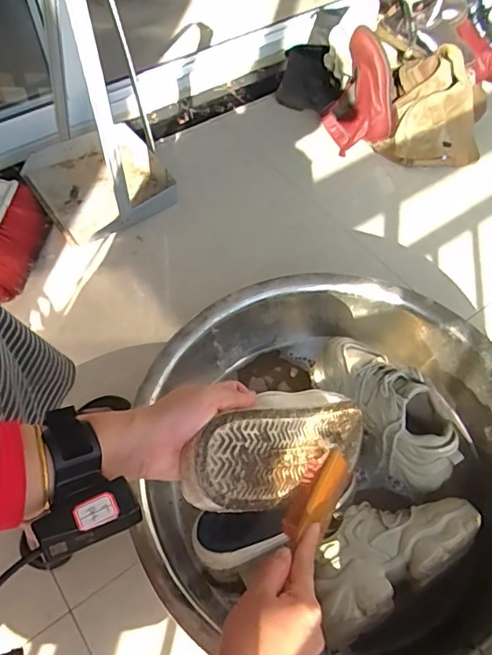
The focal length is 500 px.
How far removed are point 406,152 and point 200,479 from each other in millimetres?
1103

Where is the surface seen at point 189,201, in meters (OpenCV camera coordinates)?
(-0.133, -0.295, 1.173)

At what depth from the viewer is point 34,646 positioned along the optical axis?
673 mm

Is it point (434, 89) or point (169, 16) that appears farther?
point (169, 16)

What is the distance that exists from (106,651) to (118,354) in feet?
1.540

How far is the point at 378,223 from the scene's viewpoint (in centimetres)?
113.4

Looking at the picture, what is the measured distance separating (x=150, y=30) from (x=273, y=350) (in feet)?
4.267

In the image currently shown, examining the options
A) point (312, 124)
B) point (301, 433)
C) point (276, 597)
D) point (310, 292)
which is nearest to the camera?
point (276, 597)

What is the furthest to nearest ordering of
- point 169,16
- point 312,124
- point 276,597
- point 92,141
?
point 169,16 → point 312,124 → point 92,141 → point 276,597

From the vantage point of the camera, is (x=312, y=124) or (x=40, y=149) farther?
(x=312, y=124)

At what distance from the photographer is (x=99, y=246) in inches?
41.47

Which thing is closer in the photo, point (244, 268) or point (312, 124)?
point (244, 268)

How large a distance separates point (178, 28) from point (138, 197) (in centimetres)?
77.4

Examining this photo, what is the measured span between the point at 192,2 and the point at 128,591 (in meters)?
1.714

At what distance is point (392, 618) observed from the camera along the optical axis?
27.13 inches

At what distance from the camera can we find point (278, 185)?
4.002 ft

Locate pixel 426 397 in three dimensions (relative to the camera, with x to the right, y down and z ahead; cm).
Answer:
(26.9, 10.4, 74.8)

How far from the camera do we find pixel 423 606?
0.687 m

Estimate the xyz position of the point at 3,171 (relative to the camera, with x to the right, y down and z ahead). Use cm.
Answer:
(-56.8, -36.5, 117.5)

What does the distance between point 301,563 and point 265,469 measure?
0.080 meters

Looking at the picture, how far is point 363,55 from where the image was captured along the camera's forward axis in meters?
1.193

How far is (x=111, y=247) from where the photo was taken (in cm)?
106.1

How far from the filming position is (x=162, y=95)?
1354 mm
